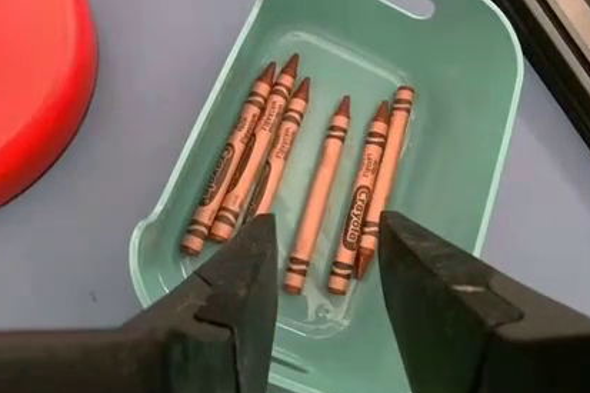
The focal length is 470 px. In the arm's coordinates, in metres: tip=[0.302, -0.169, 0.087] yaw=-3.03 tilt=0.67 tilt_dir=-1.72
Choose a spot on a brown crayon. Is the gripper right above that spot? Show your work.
Brown crayon: pixel (313, 215)
Spot straight below the gripper: (264, 266)
Error right in the image ≈ 0.018 m
Error up in the image ≈ 0.021 m
Image right, in the arm's axes = (cos(yaw), sin(yaw)) = (cos(-3.03), sin(-3.03)) = (-0.994, -0.111)
Image up, in the arm's axes = (-sin(yaw), cos(yaw)) = (0.111, -0.994)
Move = error right * image right + error up * image up = 0.018 * (-0.994, -0.111) + 0.021 * (0.111, -0.994) = (-0.016, -0.023) m
Goal = tip + move = (0.302, -0.169) + (-0.016, -0.023) = (0.286, -0.192) m
Distance to move = sqrt((-0.016)^2 + (-0.023)^2) = 0.028 m
Lined up (within 0.02 m)? 0.028 >= 0.02, so no
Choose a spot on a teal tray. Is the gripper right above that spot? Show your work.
Teal tray: pixel (373, 45)
Spot straight below the gripper: (264, 266)
Error right in the image ≈ 0.047 m
Error up in the image ≈ 0.101 m
Image right, in the arm's axes = (cos(yaw), sin(yaw)) = (cos(-3.03), sin(-3.03)) = (-0.994, -0.111)
Image up, in the arm's axes = (-sin(yaw), cos(yaw)) = (0.111, -0.994)
Move = error right * image right + error up * image up = 0.047 * (-0.994, -0.111) + 0.101 * (0.111, -0.994) = (-0.036, -0.106) m
Goal = tip + move = (0.302, -0.169) + (-0.036, -0.106) = (0.266, -0.275) m
Distance to move = sqrt((-0.036)^2 + (-0.106)^2) = 0.112 m
Lined up (within 0.02 m)? 0.112 >= 0.02, so no
